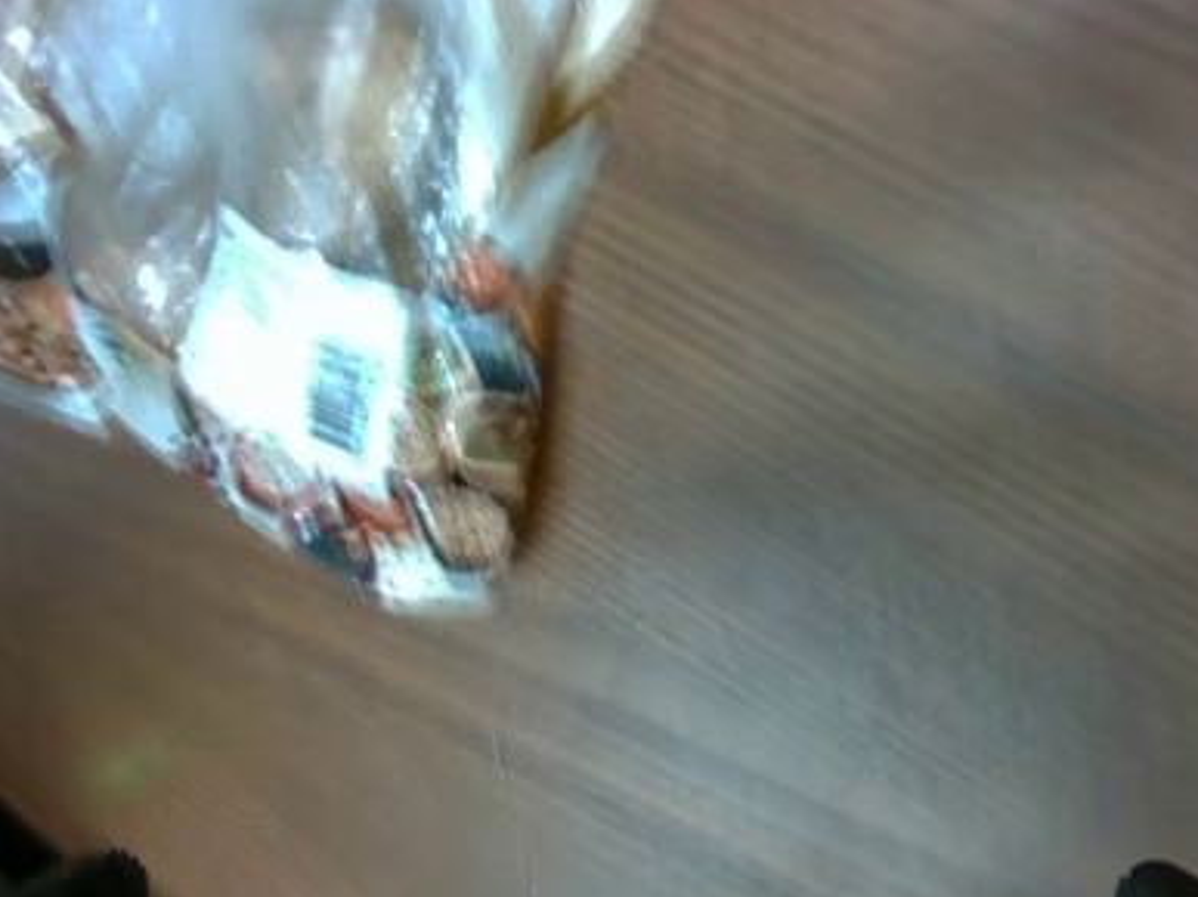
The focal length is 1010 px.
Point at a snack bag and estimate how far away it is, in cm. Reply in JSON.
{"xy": [239, 264], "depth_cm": 19.1}
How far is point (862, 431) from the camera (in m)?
0.176
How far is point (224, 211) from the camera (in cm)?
19.0
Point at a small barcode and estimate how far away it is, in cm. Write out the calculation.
Location: (342, 385)
Endpoints: (337, 449), (344, 350)
Size in pixels = √((344 − 337)² + (449 − 350)²) = 99 px
Actual size ≈ 1.9 cm
Depth = focal length × actual size / size in pixels = 1010 × 1.9 / 99 = 19.4 cm
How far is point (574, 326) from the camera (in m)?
0.196
